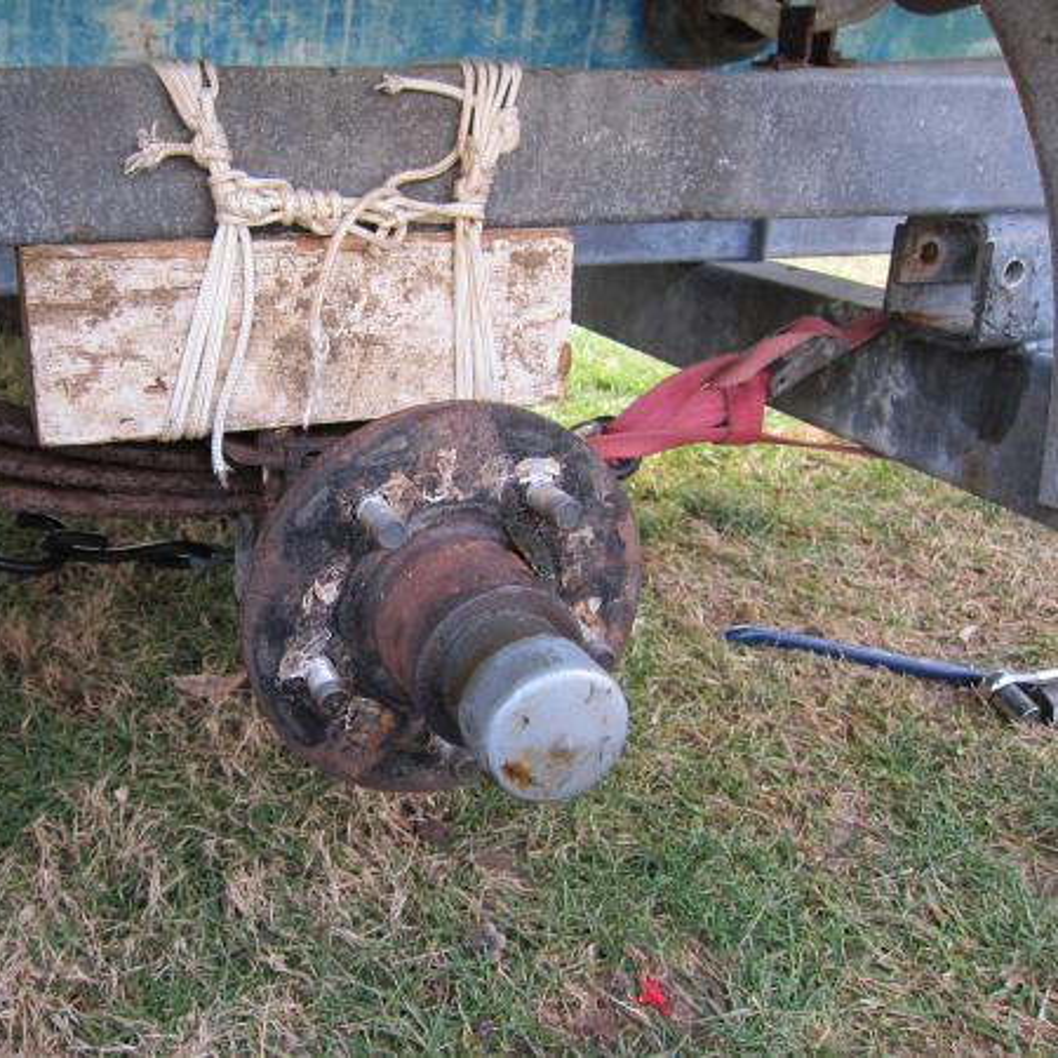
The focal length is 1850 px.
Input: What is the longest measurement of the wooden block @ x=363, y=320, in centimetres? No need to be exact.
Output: 23
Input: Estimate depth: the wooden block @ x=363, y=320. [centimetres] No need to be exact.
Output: 79
